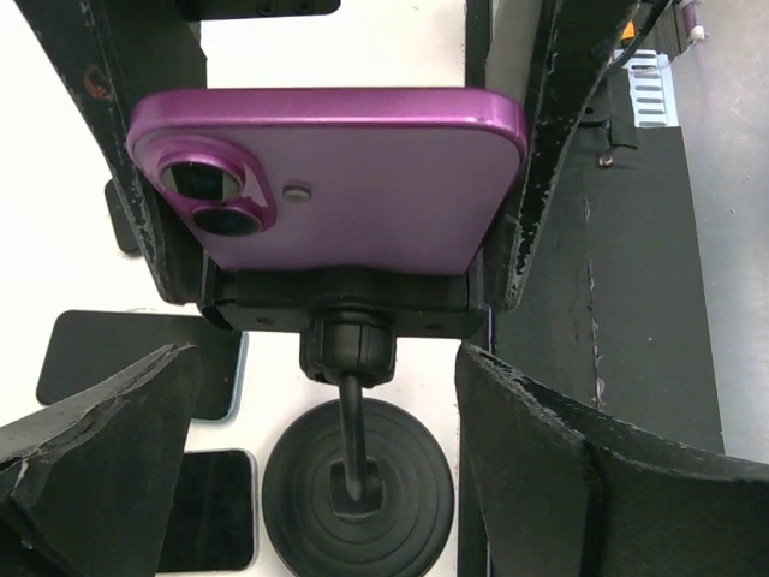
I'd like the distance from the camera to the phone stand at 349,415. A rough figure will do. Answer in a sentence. Its depth is about 152 mm.
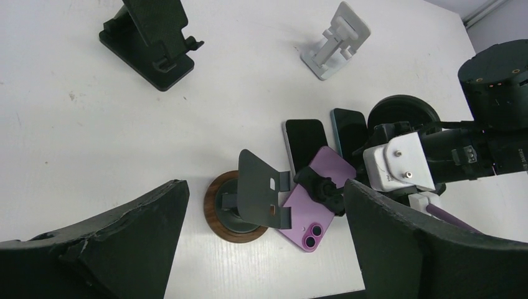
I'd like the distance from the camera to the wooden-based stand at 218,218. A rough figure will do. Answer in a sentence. Its depth is about 333 mm.
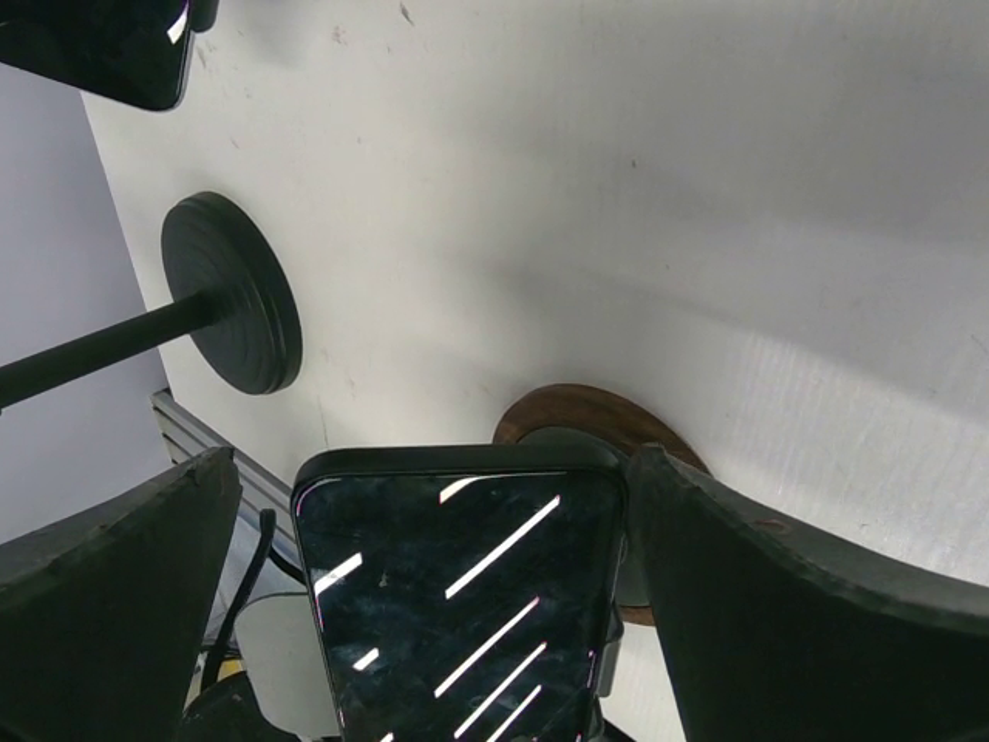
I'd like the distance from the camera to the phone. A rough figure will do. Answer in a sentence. Its depth is about 153 mm.
